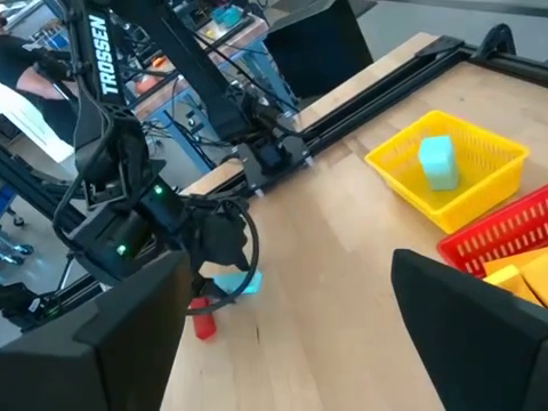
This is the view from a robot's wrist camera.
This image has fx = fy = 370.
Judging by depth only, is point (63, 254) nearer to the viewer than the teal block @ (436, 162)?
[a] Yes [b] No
b
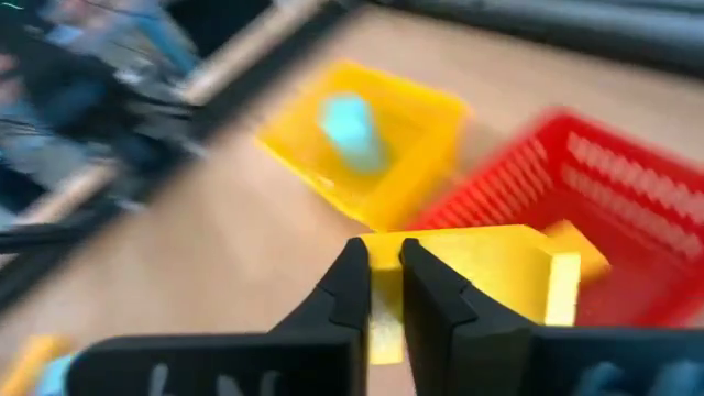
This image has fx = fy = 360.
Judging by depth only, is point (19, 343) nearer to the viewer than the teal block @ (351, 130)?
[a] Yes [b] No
b
